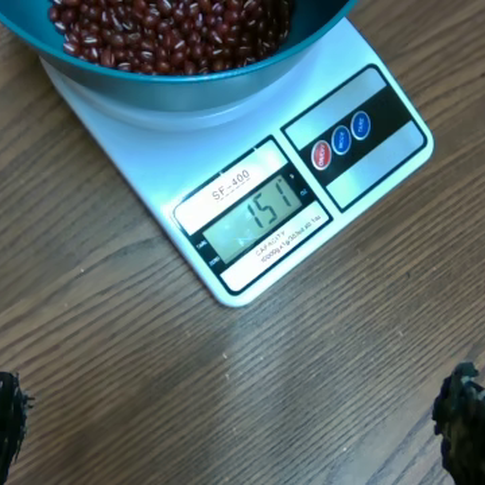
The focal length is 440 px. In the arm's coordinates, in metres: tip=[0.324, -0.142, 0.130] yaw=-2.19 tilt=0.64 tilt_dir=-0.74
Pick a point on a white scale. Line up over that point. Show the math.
White scale: at (255, 174)
Where the gripper would land: (213, 353)
Offset right in the picture ≈ 0.019 m
Offset up in the picture ≈ 0.092 m
Picture right, in the arm's axes = (cos(yaw), sin(yaw)) = (cos(-2.19), sin(-2.19)) = (-0.580, -0.814)
Picture up, in the arm's axes = (-sin(yaw), cos(yaw)) = (0.814, -0.580)
Move = offset right × picture right + offset up × picture up = 0.019 × (-0.580, -0.814) + 0.092 × (0.814, -0.580) = (0.064, -0.069) m
Goal = tip + move = (0.324, -0.142) + (0.064, -0.069) = (0.388, -0.211) m
Length of the move = √(0.064² + (-0.069)²) = 0.094 m
Lined up before the move (within 0.02 m)? 0.094 ≥ 0.02, so no
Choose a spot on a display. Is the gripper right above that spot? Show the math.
Display: at (267, 208)
Where the gripper would land: (213, 353)
Offset right in the picture ≈ 0.025 m
Offset up in the picture ≈ 0.075 m
Picture right, in the arm's axes = (cos(yaw), sin(yaw)) = (cos(-2.19), sin(-2.19)) = (-0.580, -0.814)
Picture up, in the arm's axes = (-sin(yaw), cos(yaw)) = (0.814, -0.580)
Move = offset right × picture right + offset up × picture up = 0.025 × (-0.580, -0.814) + 0.075 × (0.814, -0.580) = (0.047, -0.064) m
Goal = tip + move = (0.324, -0.142) + (0.047, -0.064) = (0.371, -0.206) m
Length of the move = √(0.047² + (-0.064)²) = 0.079 m
Lined up (within 0.02 m)? 0.079 ≥ 0.02, so no
